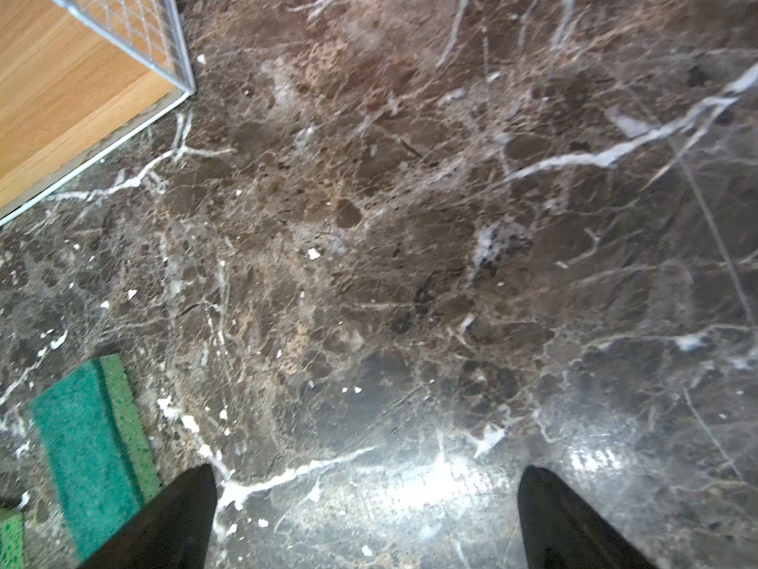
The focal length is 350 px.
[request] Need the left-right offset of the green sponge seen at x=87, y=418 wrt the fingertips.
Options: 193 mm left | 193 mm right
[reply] 193 mm left
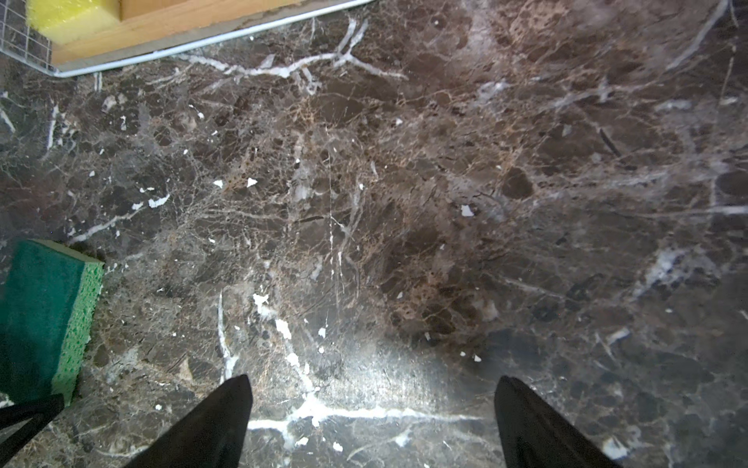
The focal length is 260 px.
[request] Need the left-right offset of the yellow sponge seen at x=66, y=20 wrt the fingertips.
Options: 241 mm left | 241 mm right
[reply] 241 mm left
